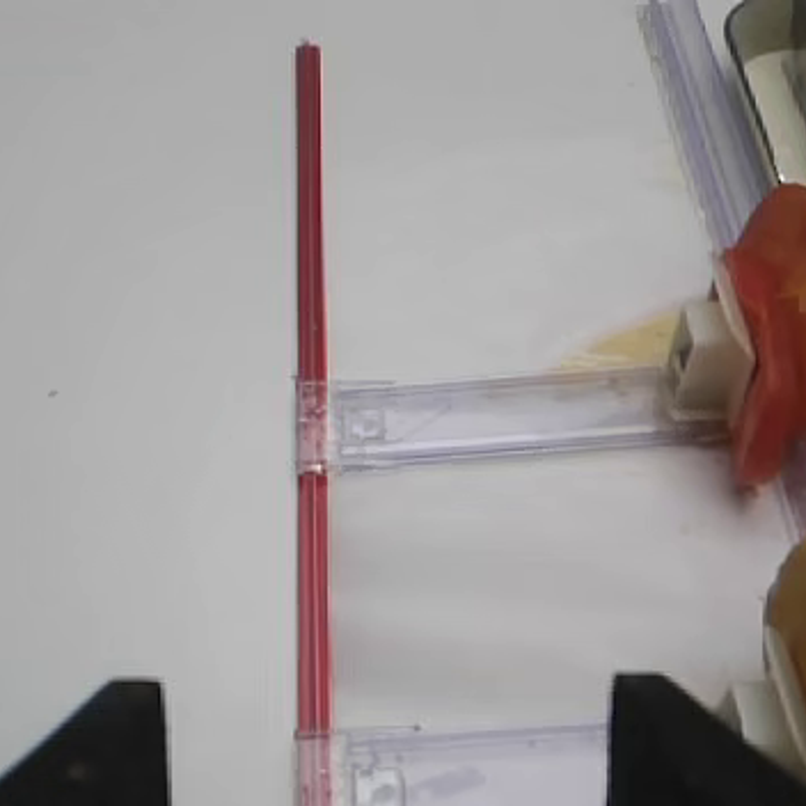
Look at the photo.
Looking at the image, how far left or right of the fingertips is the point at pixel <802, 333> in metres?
Right: 0.14 m
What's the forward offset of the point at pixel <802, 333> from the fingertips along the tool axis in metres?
Roughly 0.25 m
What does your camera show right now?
A white surface holds a long red strip joined to clear plastic strips, with red and brownish objects at the right edge and dark gripper tips in the bottom corners.
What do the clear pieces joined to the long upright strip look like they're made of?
Transparent plastic
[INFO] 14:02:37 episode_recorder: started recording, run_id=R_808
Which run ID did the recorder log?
R_808
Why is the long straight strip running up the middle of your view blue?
That strip is red, not blue.
